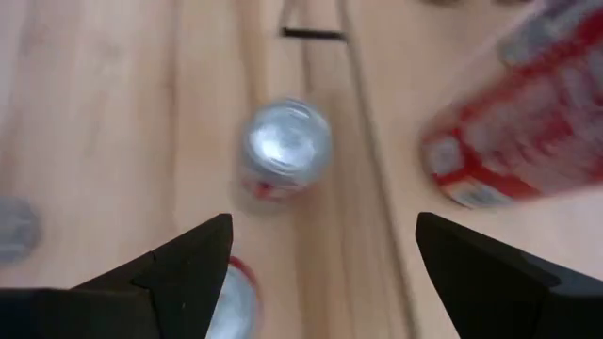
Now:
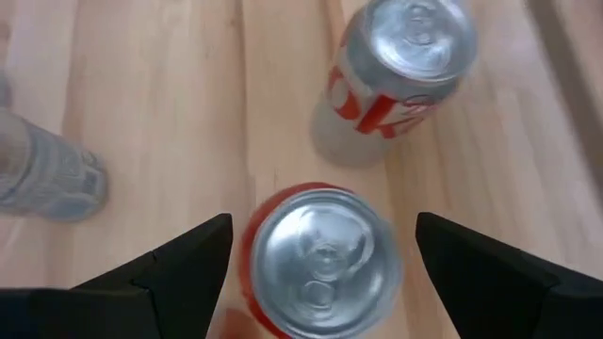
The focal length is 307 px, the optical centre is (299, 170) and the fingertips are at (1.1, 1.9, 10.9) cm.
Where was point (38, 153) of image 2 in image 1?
out of view
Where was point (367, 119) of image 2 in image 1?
[259, 193]
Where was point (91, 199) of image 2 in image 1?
[21, 247]
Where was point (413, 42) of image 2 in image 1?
[286, 145]
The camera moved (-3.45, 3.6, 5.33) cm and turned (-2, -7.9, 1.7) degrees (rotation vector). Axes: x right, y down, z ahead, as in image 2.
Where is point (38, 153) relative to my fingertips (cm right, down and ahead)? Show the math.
In image 1: out of view, so can't triangulate
Depth: about 15.3 cm
Right of the camera: about -13.2 cm
Down from the camera: about -0.9 cm
From the fingertips = (right, down, depth) - fingertips = (-13.2, -0.9, 15.3) - (1.1, 1.9, 10.9) = (-14.3, -2.8, 4.4) cm
Would closing now pinch that exact spot? no
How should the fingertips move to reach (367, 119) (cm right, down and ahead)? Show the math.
In image 1: (259, 193)
Lens distortion: small
Without the rotation = (259, 193) rotated by (2, 7.9, -1.7) degrees = (302, 183)
Parallax in x = 302 - 367 = -65 px
Pixels from centre = 302 - 299 = 3 px
Depth = (focal length * move right - pixels from centre * move ahead) / parallax = (307 * (-3.45) - 3 * 5.33) / (-65) = (-1059.15 - 15.99) / (-65) = -1075.14 / (-65) = 16.5 cm
Right of the camera = (x - centre x) * depth / focal length = (367 - 299) * 16.5 / 307 = 3.7 cm
Down from the camera = (y - centre y) * depth / focal length = (119 - 170) * 16.5 / 307 = -2.7 cm
From the fingertips = (right, down, depth) - fingertips = (3.7, -2.7, 16.5) - (1.1, 1.9, 10.9) = (2.6, -4.6, 5.6) cm
Would closing now pinch that exact spot? no
